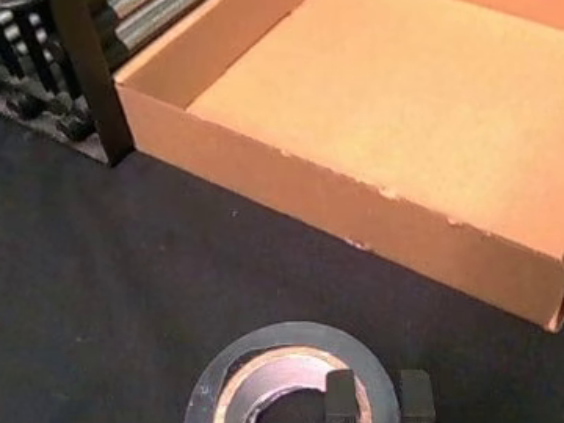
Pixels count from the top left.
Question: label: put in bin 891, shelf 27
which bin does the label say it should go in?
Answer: bin 891

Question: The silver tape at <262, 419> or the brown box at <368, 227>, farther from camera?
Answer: The brown box.

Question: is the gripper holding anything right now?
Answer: it doesn't look like it's gripping anything, though its fingertips are right over the roll at the bottom.

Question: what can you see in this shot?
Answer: an open cardboard box, a roll of tape, a dark cloth surface, two gripper fingertips and some black and metallic gear in the top left corner.

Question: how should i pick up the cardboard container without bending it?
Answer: support it from underneath, don't squeeze the sides

